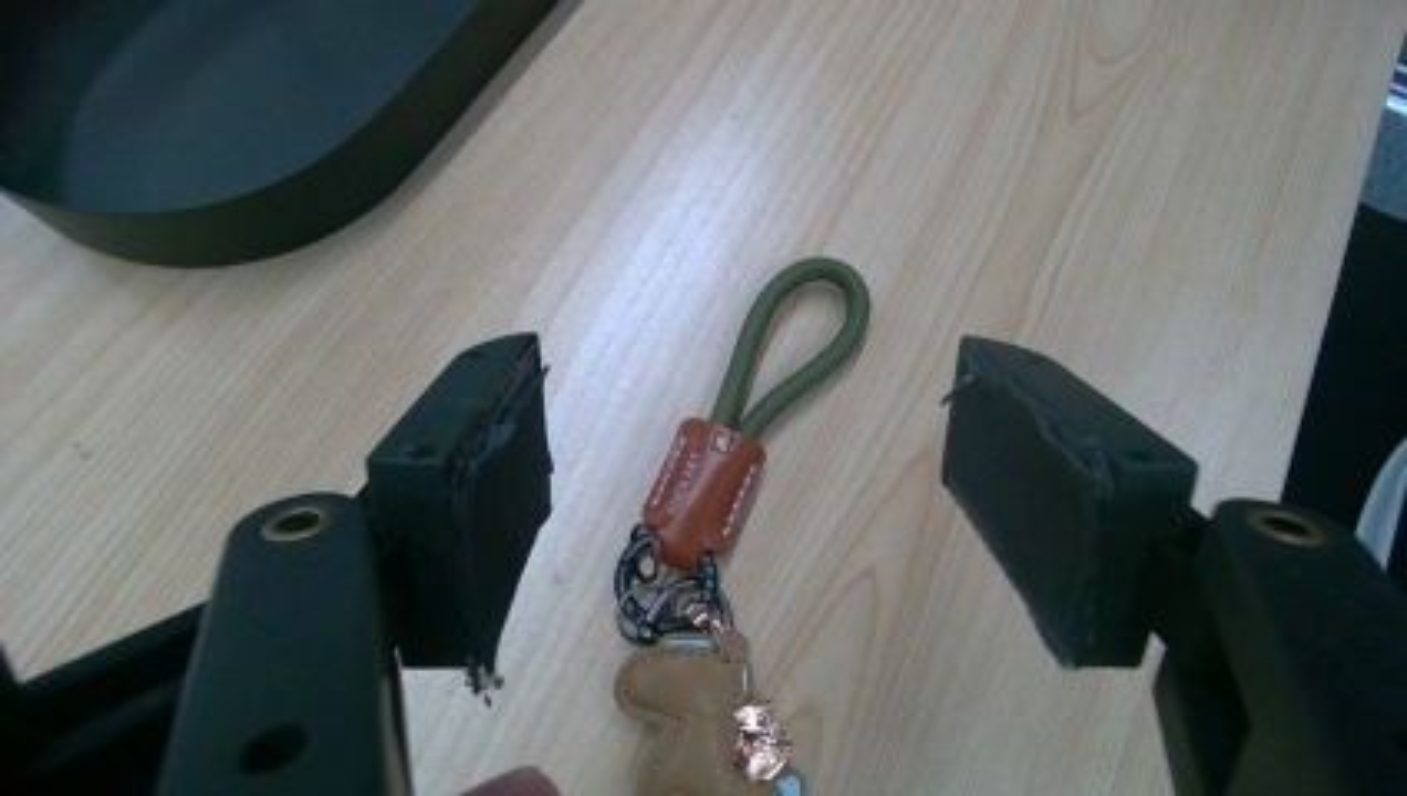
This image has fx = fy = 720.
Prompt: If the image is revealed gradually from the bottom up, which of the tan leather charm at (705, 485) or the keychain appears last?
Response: the tan leather charm

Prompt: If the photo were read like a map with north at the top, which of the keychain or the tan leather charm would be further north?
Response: the tan leather charm

